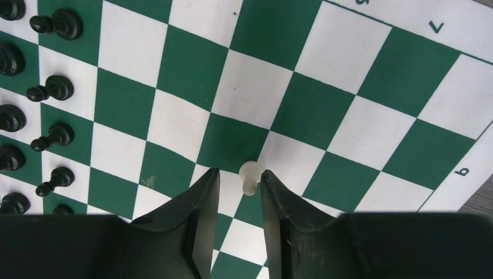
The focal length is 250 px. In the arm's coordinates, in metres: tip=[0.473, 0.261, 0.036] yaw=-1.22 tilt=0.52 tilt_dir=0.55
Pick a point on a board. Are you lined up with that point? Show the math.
Board: pixel (332, 90)
Going straight down, the gripper lands at: (240, 163)
Offset right in the image ≈ 0.051 m
Offset up in the image ≈ 0.047 m
Image right, in the arm's axes = (cos(yaw), sin(yaw)) = (cos(-1.22), sin(-1.22)) = (0.344, -0.939)
Image up, in the arm's axes = (-sin(yaw), cos(yaw)) = (0.939, 0.344)
Move = offset right · image right + offset up · image up = 0.051 · (0.344, -0.939) + 0.047 · (0.939, 0.344) = (0.062, -0.032) m
Goal = tip + move = (0.473, 0.261) + (0.062, -0.032) = (0.535, 0.229) m
Length of the move = √(0.062² + (-0.032)²) = 0.070 m
Lined up (within 0.02 m)? 0.070 ≥ 0.02, so no
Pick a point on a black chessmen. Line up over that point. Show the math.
Black chessmen: pixel (64, 23)
Going straight down, the gripper lands at: (240, 163)
Offset right in the image ≈ -0.094 m
Offset up in the image ≈ 0.082 m
Image right, in the arm's axes = (cos(yaw), sin(yaw)) = (cos(-1.22), sin(-1.22)) = (0.344, -0.939)
Image up, in the arm's axes = (-sin(yaw), cos(yaw)) = (0.939, 0.344)
Move = offset right · image right + offset up · image up = -0.094 · (0.344, -0.939) + 0.082 · (0.939, 0.344) = (0.045, 0.116) m
Goal = tip + move = (0.473, 0.261) + (0.045, 0.116) = (0.518, 0.377) m
Length of the move = √(0.045² + 0.116²) = 0.124 m
Lined up to begin with (within 0.02 m)? 0.124 ≥ 0.02, so no
